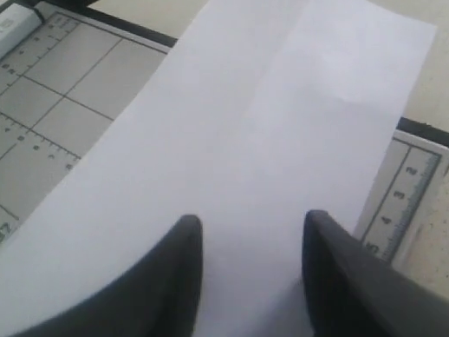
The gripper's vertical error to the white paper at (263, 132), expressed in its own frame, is 2.2 centimetres up.
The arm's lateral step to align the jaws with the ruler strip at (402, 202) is 4.6 centimetres to the right.
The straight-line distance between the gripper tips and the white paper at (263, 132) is 5.2 centimetres.
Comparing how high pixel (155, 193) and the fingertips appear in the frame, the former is higher.
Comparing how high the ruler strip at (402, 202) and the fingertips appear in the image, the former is higher.
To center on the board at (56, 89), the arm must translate left.
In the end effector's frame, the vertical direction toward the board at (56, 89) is up.
